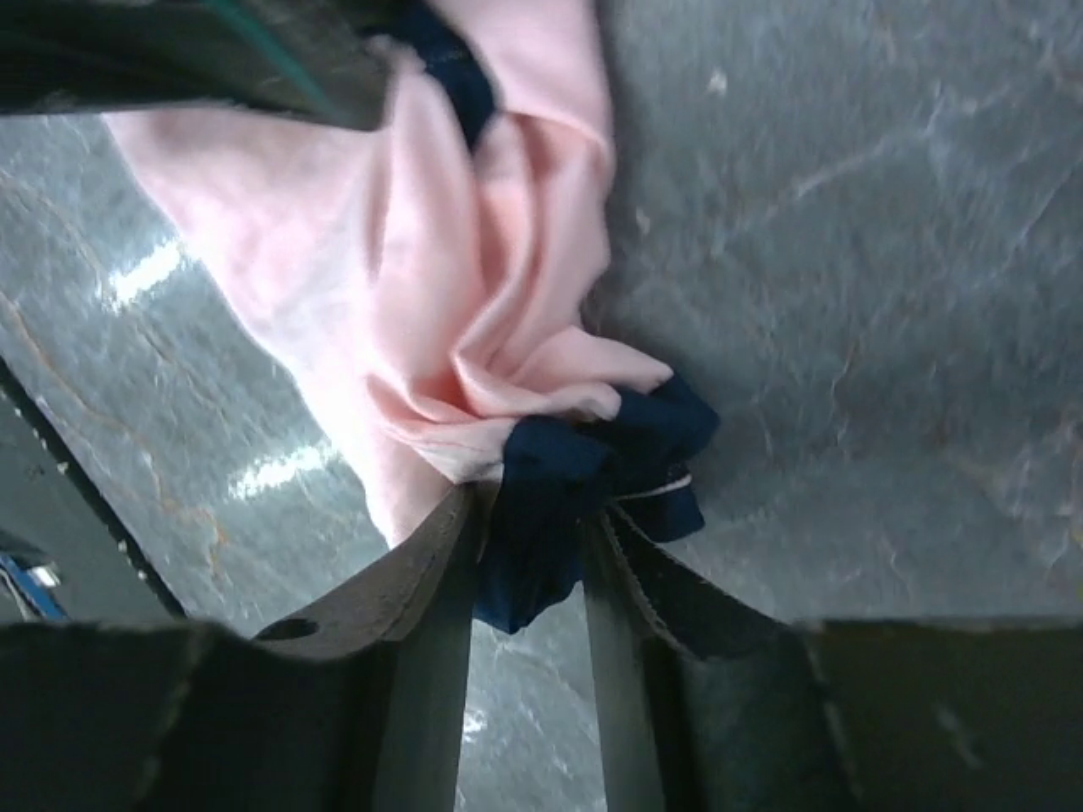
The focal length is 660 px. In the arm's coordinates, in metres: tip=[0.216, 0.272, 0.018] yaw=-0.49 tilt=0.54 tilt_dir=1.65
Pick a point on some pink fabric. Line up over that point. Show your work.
Pink fabric: pixel (412, 271)
Where the gripper would land: (529, 499)
Offset right in the picture: about -0.014 m
Offset up in the picture: about 0.055 m
Picture right, in the arm's axes = (cos(yaw), sin(yaw)) = (cos(-0.49), sin(-0.49)) = (0.882, -0.471)
Picture up, in the arm's axes = (-sin(yaw), cos(yaw)) = (0.471, 0.882)
Move = offset right * picture right + offset up * picture up = -0.014 * (0.882, -0.471) + 0.055 * (0.471, 0.882) = (0.014, 0.055) m
Target = tip + move = (0.216, 0.272) + (0.014, 0.055) = (0.230, 0.327) m
Length of the move = sqrt(0.014^2 + 0.055^2) = 0.057 m
Lined up already (within 0.02 m)? 0.057 >= 0.02, so no
